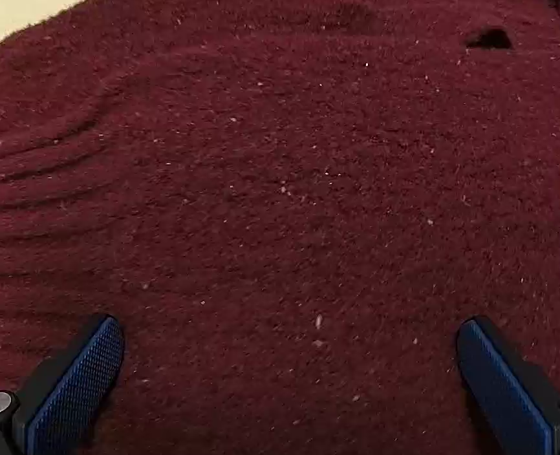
> what is distance of pixel x=79, y=211 to the camera
I need it in inches. Leave out the unit.
4.7
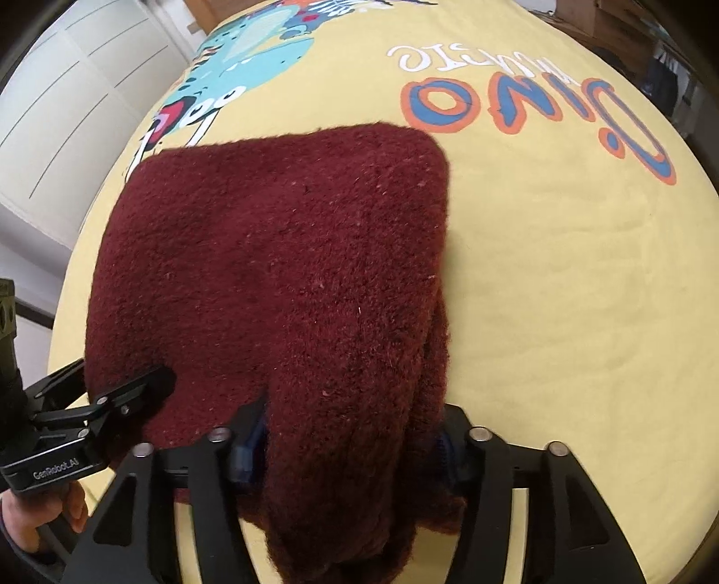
> what is distance of pixel x=534, y=300 to the camera
I need it in inches. Leave out the unit.
5.5
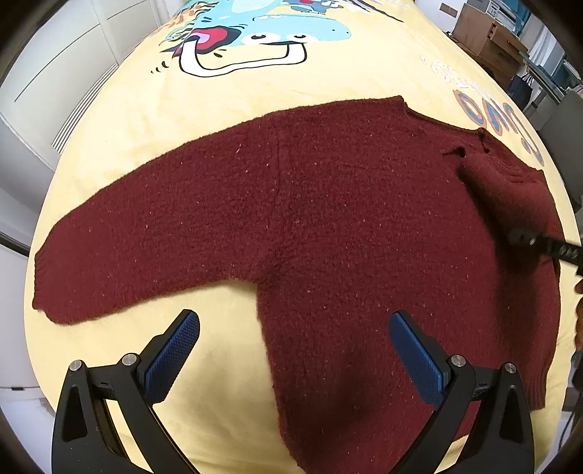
> what is distance of pixel x=165, y=158 to the camera
I need it in inches. Leave out the unit.
7.6
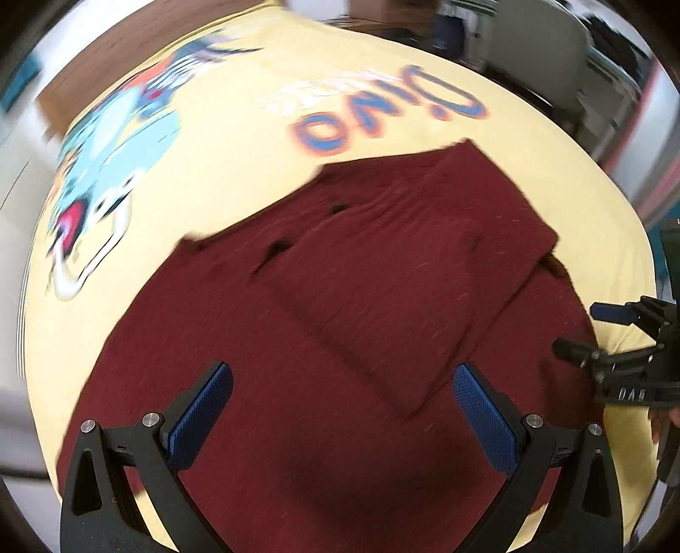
> what is distance of pixel x=541, y=156 to the camera
I need it in inches. Leave out the unit.
14.3
